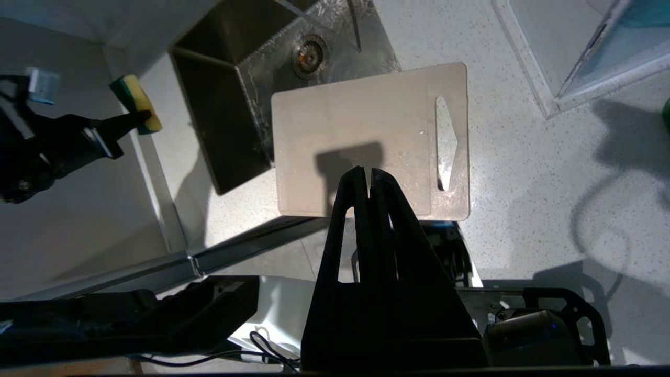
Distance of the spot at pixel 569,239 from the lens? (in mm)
Depth: 487 millimetres.
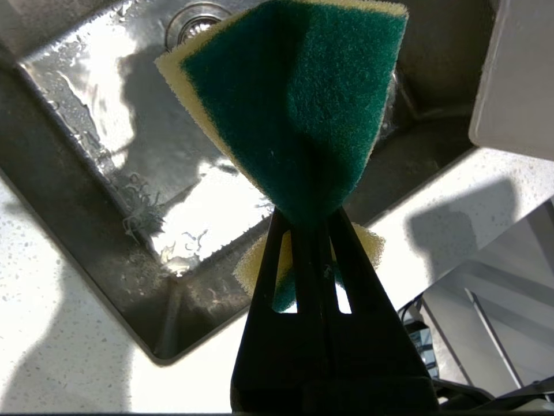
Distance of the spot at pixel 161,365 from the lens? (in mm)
Depth: 366 millimetres.
